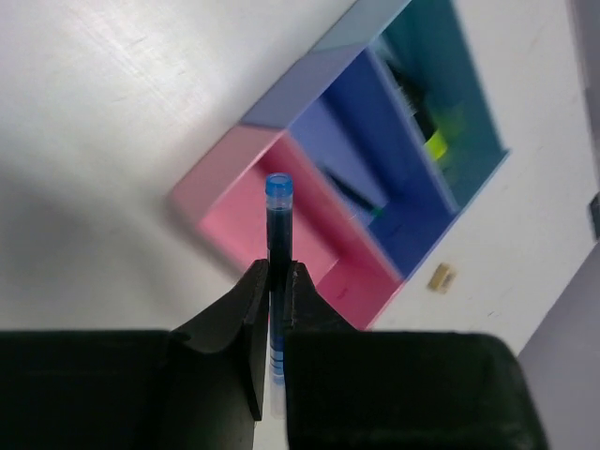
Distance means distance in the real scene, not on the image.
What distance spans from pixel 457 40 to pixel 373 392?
11.59 inches

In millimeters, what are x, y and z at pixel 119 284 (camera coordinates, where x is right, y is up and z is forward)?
(-122, -39, 257)

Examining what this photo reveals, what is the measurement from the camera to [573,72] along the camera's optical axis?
0.459 metres

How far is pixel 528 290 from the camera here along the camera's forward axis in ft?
1.891

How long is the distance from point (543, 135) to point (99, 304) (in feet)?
1.746

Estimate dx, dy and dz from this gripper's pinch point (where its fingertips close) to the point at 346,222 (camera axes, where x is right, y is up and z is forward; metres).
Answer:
(0.043, 0.021, 0.109)

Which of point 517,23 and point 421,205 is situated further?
point 517,23

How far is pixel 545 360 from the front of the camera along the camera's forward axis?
653 millimetres

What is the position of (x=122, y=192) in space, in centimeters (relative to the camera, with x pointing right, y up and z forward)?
(-11.2, 2.4, 24.0)

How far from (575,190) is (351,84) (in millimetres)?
493

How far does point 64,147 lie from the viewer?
0.712 ft

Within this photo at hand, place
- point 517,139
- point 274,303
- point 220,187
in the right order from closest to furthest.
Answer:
point 274,303, point 220,187, point 517,139

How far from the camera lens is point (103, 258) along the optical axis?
0.809ft

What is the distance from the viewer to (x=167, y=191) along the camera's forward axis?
0.255m

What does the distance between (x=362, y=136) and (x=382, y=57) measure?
0.219 ft

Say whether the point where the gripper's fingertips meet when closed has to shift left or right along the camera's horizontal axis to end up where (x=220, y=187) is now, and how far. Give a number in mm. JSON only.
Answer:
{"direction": "left", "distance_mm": 35}

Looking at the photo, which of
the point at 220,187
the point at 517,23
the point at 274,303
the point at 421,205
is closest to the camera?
the point at 274,303

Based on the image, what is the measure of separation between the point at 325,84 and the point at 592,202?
62.0 centimetres

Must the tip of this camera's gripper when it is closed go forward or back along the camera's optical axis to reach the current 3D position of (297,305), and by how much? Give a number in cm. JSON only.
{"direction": "back", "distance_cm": 5.3}

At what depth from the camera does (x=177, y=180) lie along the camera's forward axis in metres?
0.256

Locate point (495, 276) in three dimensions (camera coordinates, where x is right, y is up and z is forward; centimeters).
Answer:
(28.4, -6.7, 51.2)

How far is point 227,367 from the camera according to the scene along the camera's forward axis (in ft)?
0.183

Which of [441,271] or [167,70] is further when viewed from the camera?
[441,271]

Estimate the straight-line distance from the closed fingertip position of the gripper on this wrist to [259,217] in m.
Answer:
0.148

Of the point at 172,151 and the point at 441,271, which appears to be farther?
the point at 441,271

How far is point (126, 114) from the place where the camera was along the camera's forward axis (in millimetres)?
228

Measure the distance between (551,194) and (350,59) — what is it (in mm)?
462
